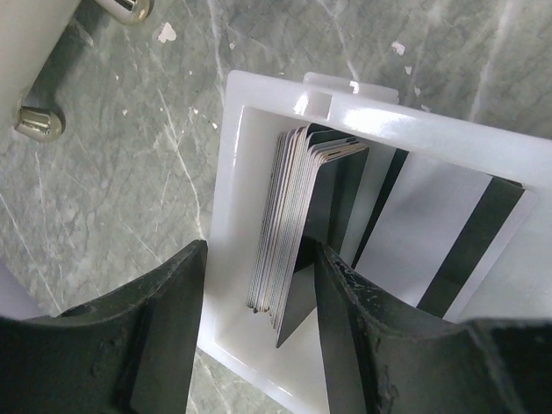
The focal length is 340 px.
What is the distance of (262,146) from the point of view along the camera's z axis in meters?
0.124

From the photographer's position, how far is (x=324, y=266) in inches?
4.76

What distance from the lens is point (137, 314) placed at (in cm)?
7.5

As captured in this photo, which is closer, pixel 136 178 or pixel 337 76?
pixel 337 76

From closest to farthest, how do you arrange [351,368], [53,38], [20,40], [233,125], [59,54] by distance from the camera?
[351,368] → [233,125] → [20,40] → [53,38] → [59,54]

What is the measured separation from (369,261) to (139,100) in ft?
0.592

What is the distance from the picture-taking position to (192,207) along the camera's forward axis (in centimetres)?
23.7

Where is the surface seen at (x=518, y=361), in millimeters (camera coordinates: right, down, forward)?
(22, 14, 31)

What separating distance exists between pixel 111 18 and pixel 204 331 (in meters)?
0.206

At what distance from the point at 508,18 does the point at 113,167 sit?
0.828 ft

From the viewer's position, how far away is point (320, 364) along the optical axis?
5.45 inches

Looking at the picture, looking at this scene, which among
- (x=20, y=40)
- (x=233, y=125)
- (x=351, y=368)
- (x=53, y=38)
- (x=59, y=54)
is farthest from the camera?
(x=59, y=54)

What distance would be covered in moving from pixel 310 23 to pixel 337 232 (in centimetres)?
10.6

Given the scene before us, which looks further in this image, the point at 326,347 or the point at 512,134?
the point at 326,347

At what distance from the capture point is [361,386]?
7.1cm

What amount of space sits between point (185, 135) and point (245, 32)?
0.074m

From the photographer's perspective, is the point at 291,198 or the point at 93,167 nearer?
the point at 291,198

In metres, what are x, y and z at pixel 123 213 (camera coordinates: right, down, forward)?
(-0.119, 0.005, 0.268)

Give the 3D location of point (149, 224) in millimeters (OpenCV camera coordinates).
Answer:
(-95, 13, 259)

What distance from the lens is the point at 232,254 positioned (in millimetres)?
136

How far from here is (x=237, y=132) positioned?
4.54 inches

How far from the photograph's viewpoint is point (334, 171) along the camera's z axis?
0.428 ft

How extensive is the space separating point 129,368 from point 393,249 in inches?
5.31
